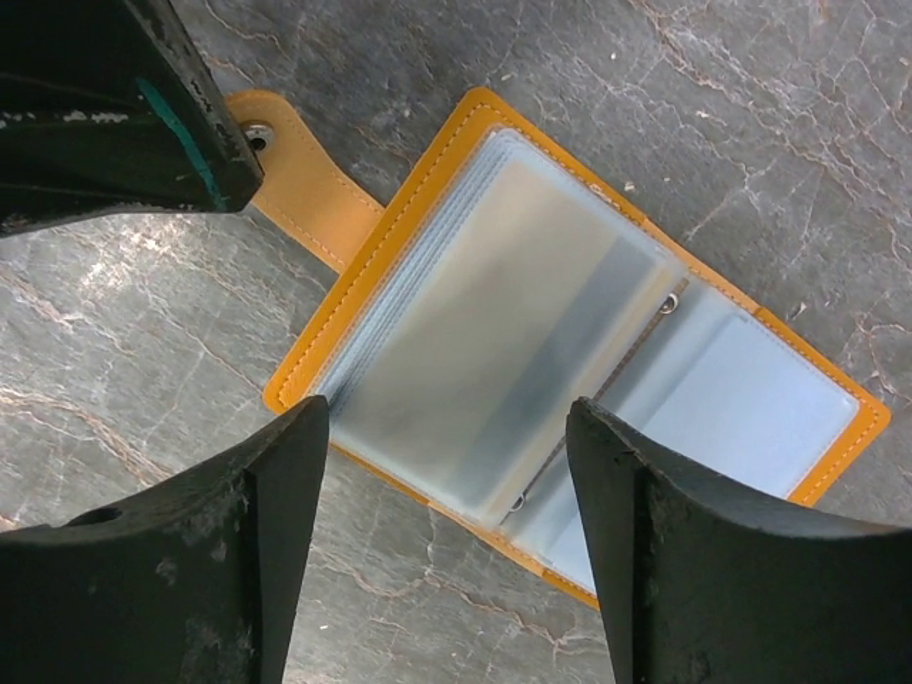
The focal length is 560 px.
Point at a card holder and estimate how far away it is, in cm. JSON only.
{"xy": [508, 291], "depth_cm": 15.0}
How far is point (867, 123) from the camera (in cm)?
15.6
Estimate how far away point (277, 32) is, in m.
0.139
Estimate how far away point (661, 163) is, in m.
0.154
